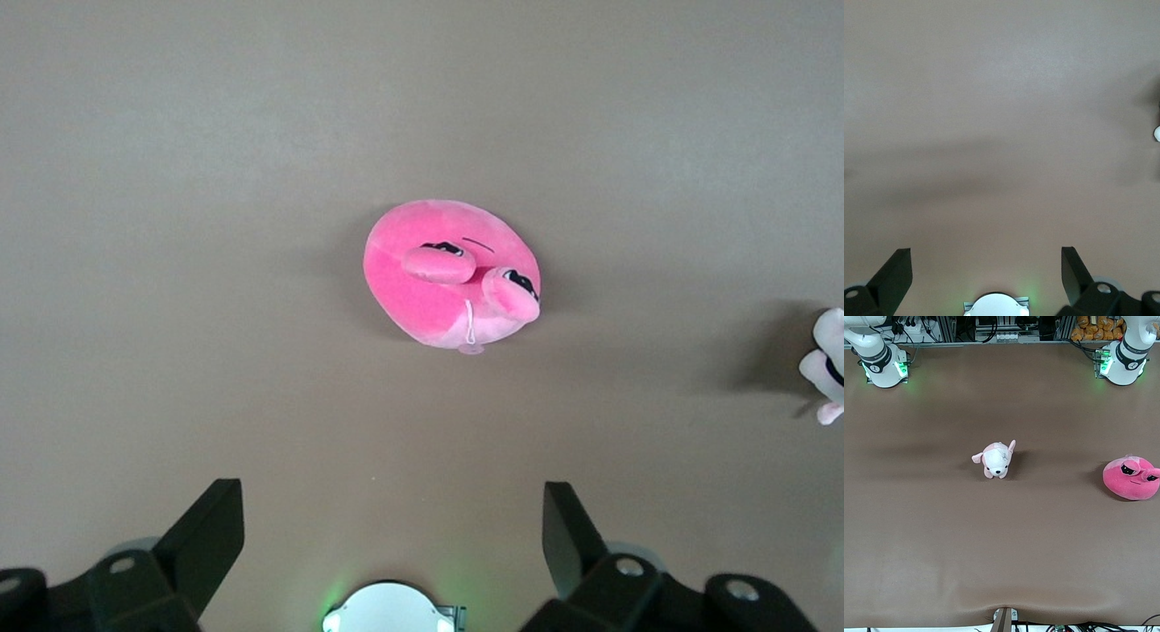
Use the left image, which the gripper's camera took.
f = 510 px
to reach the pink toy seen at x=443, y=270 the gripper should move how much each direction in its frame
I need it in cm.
2.5 to the right, 8.1 up and 26.2 forward
